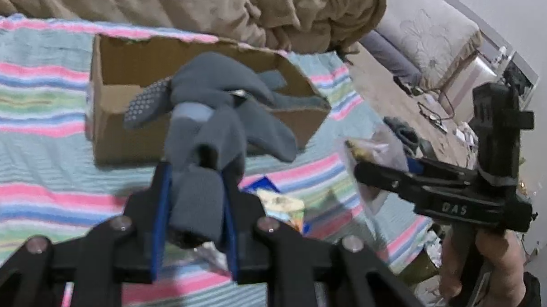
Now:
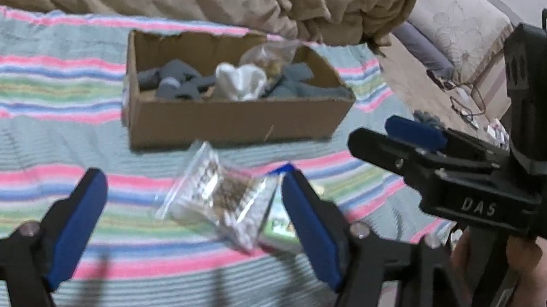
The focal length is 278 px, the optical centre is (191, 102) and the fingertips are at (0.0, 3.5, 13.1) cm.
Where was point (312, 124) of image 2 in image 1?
[287, 135]
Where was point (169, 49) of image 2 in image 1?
[136, 56]
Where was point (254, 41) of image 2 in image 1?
[225, 48]
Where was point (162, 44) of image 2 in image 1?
[129, 50]
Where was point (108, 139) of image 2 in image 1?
[71, 153]
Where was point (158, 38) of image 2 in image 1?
[125, 43]
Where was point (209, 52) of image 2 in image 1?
[178, 60]
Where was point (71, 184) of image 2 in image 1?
[33, 205]
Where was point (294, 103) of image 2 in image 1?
[269, 114]
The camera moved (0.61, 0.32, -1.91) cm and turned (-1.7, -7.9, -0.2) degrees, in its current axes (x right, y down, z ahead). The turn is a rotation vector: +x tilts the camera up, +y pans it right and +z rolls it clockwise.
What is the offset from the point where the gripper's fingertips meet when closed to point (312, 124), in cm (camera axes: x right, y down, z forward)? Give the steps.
Same point in image 1: (287, 135)
Lens distortion: too large to triangulate
Depth by eye ≈ 29.8 cm
Right of the camera ≈ 13.8 cm
Down from the camera ≈ 2.5 cm
From the fingertips = (right, down, depth) − fingertips = (13.8, 2.5, 29.8) − (0.0, 3.5, 13.1) = (13.8, -1.0, 16.7) cm
Would the fingertips close on that exact spot? no
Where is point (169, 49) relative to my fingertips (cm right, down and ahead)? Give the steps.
Same point in image 1: (136, 56)
Lens distortion: small
Without the rotation = (136, 56) rotated by (1.7, 7.9, 0.2) degrees = (175, 48)
Disparity in x = 175 − 169 = 6 px, too small to triangulate
Depth by eye ≈ 33.2 cm
Right of the camera = (x − centre x) × depth ÷ focal length = (169 − 191) × 33.2 ÷ 278 = -2.6 cm
Down from the camera = (y − centre y) × depth ÷ focal length = (49 − 102) × 33.2 ÷ 278 = -6.3 cm
From the fingertips = (right, down, depth) − fingertips = (-2.6, -6.3, 33.2) − (0.0, 3.5, 13.1) = (-2.6, -9.8, 20.1) cm
Would the fingertips close on that exact spot? no
